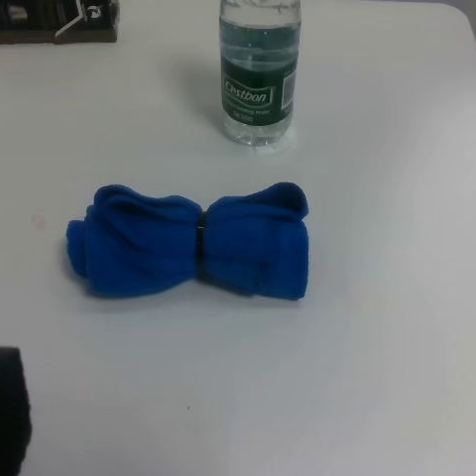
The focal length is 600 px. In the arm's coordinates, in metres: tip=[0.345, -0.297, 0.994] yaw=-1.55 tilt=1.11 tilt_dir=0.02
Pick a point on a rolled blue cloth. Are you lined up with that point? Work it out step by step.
Rolled blue cloth: at (193, 241)
Going straight down, the gripper lands: below the image
Offset right in the image: about -0.040 m
Offset up in the image: about 0.203 m
Image right, in the arm's axes = (cos(yaw), sin(yaw)) = (cos(-1.55), sin(-1.55)) = (0.021, -1.000)
Image up, in the arm's axes = (-sin(yaw), cos(yaw)) = (1.000, 0.021)
Move = offset right * image right + offset up * image up = -0.040 * (0.021, -1.000) + 0.203 * (1.000, 0.021) = (0.202, 0.044) m
Target = tip + move = (0.345, -0.297) + (0.202, 0.044) = (0.547, -0.253) m
Distance to move = sqrt(0.202^2 + 0.044^2) = 0.207 m
Lined up (within 0.02 m)? 0.207 >= 0.02, so no
